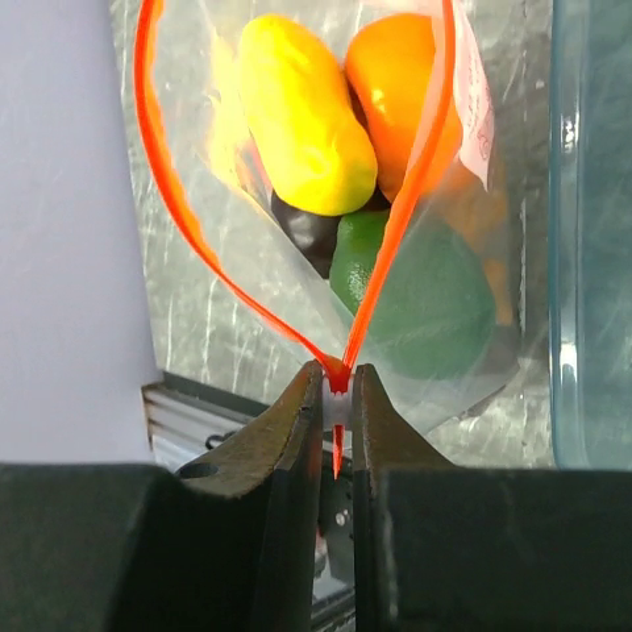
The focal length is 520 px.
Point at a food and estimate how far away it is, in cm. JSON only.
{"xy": [314, 145], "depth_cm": 20.1}
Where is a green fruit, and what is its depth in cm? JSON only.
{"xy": [431, 329], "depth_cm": 21.7}
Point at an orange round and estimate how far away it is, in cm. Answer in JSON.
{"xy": [390, 55], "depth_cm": 20.0}
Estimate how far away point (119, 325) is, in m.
0.666
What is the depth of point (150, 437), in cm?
71.0
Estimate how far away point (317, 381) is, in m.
0.128
